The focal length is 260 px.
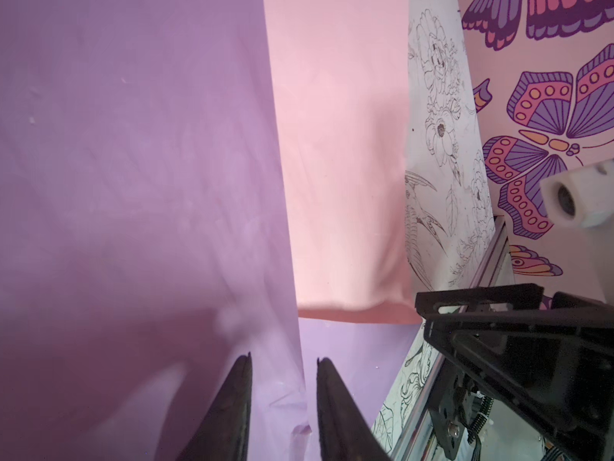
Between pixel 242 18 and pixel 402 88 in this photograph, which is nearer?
pixel 242 18

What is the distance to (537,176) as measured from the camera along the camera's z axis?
47.3cm

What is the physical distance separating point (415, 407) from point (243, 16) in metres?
0.301

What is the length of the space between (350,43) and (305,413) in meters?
0.228

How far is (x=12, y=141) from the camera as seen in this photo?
0.064 m

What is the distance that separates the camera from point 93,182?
74mm

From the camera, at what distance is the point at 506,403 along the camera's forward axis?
0.476ft

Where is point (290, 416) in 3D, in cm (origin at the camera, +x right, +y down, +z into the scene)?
(-0.9, 8.8, 13.3)

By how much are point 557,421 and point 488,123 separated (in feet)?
1.576

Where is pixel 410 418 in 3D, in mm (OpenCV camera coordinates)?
(88, 152, 238)

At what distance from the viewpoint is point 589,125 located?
41.6cm

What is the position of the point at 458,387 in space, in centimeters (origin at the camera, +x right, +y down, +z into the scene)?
(15.6, 15.2, 28.9)

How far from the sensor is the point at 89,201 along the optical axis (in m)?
0.073

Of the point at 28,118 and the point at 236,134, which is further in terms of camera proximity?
the point at 236,134

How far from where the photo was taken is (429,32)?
31.3 cm

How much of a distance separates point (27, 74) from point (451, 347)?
8.50 inches

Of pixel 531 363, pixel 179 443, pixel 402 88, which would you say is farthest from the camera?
pixel 402 88

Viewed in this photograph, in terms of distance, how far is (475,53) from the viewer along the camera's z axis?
0.457 meters

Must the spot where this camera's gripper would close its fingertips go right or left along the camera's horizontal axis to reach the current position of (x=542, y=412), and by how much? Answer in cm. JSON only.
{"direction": "right", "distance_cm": 12.1}

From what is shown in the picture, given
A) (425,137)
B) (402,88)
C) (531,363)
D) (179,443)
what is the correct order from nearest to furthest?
(179,443) → (531,363) → (402,88) → (425,137)

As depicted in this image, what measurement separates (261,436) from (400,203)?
19.5 cm

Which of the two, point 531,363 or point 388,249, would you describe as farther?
point 388,249

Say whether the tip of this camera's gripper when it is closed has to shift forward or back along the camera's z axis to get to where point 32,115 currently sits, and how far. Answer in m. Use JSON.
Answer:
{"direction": "back", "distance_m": 0.027}

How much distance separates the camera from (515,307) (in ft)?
0.644

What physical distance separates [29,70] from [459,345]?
0.216 meters

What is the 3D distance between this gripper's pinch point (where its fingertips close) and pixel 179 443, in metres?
0.049

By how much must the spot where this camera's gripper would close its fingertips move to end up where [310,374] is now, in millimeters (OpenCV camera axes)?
(11, 25, 50)
